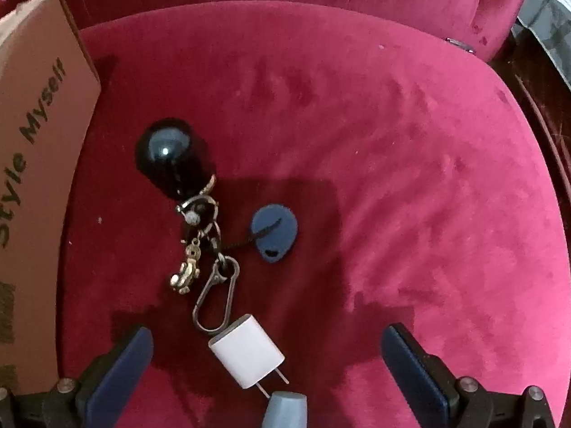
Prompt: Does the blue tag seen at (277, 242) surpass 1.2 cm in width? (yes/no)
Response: yes

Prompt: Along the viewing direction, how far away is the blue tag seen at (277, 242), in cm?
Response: approx. 15.8 cm

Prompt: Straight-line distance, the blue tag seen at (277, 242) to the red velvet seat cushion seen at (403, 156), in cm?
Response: approx. 11.4 cm

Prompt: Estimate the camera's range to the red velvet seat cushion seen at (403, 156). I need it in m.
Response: approx. 0.179 m

